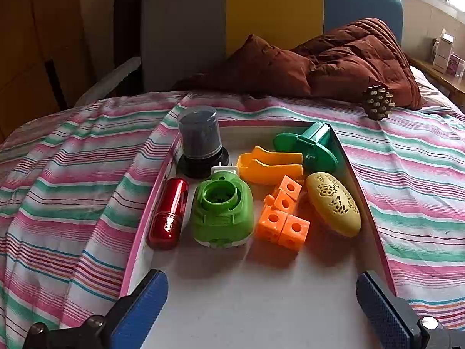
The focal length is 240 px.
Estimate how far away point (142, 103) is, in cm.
39.5
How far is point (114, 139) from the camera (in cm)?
31.7
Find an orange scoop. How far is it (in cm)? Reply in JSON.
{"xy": [269, 165], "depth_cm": 23.9}
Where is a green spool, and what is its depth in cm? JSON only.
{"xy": [309, 148], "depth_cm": 24.0}
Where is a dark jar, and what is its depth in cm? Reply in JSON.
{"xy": [200, 141], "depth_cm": 22.7}
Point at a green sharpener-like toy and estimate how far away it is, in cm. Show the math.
Location: (222, 208)
Endpoints: (191, 208), (253, 208)
Apparent size = 253 - 191 = 62 px
Real size ~ 4.8 cm
Distance = focal length * real size / apparent size = 240 * 4.8 / 62 = 18.6 cm
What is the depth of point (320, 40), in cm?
54.5
